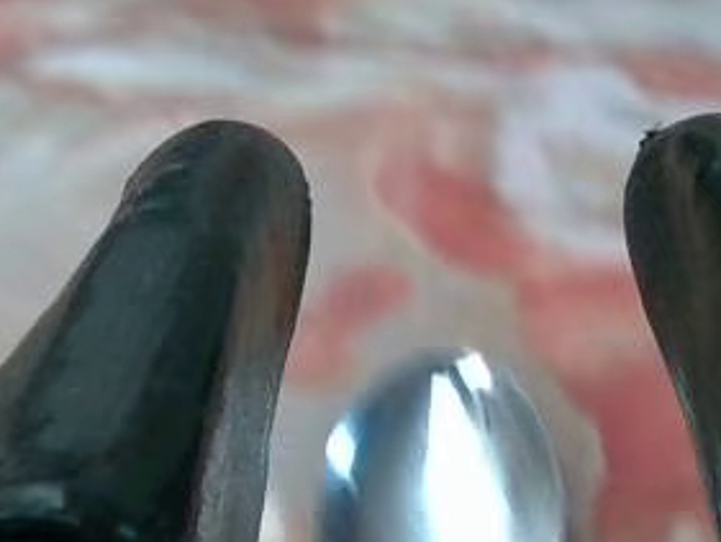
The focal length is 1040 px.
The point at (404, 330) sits 0.228 meters from the camera.
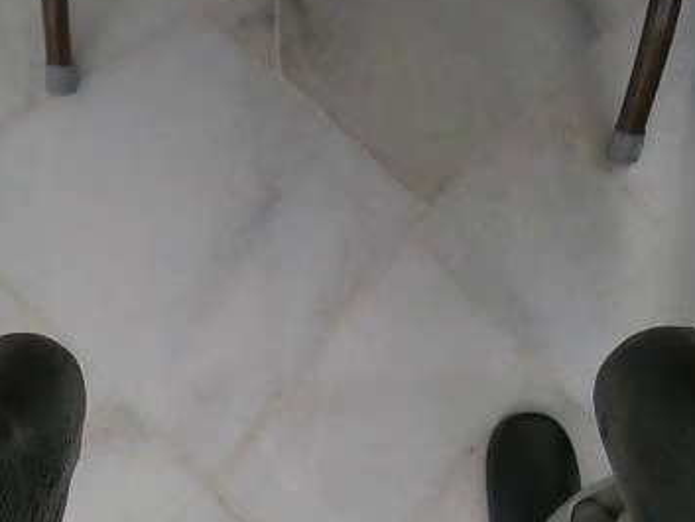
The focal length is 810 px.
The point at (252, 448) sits 0.623 meters from the camera.
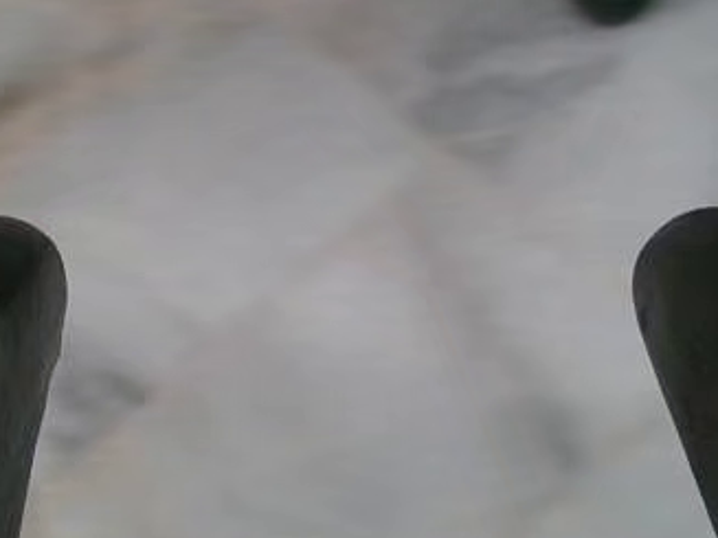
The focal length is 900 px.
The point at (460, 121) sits 0.605 meters from the camera.
